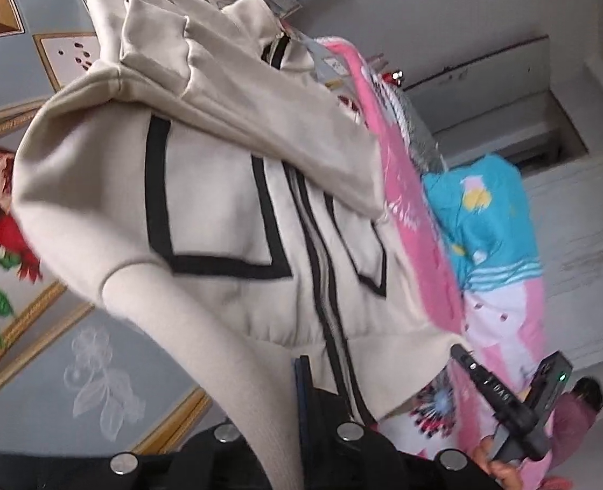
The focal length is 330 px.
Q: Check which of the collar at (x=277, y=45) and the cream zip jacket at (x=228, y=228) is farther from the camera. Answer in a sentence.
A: I think the collar.
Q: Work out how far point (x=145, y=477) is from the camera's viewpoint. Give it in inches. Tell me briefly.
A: Estimated at 2.3 inches.
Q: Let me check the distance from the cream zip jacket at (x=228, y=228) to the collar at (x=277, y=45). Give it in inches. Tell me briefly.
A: Approximately 13.1 inches.
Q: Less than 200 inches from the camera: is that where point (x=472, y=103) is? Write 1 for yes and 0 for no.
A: 1
